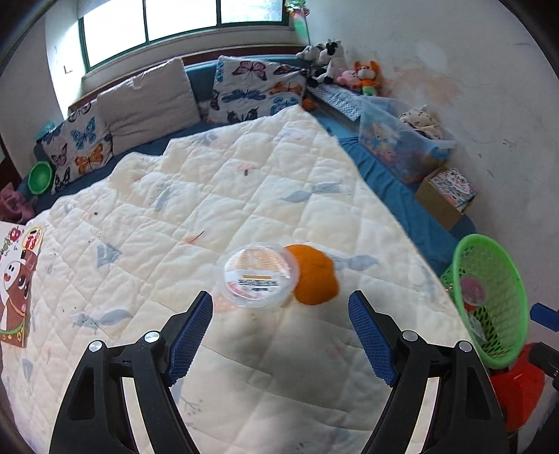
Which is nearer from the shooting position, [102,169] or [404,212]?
[404,212]

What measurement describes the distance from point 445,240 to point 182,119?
1.446m

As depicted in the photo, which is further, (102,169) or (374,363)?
(102,169)

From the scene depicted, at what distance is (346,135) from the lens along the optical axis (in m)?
1.005

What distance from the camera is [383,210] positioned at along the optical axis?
26.7 cm

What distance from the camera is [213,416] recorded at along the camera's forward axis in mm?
129

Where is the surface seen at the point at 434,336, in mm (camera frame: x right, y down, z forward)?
(165, 105, 166)

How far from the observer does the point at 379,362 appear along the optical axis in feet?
0.233

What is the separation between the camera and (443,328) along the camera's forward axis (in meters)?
0.170

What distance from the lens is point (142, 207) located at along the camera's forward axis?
26.3 centimetres

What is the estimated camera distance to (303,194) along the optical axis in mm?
279

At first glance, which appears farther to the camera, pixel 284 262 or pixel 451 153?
pixel 451 153

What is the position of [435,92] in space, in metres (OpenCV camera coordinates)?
(0.730, -0.677, 0.620)

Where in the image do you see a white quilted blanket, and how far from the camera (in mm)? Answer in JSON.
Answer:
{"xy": [217, 195], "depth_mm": 276}

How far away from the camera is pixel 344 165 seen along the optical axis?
314 mm

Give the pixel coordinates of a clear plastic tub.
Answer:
(258, 274)

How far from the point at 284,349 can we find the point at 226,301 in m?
0.070

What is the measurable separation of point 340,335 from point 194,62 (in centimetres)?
176.7

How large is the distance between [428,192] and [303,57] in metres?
1.229
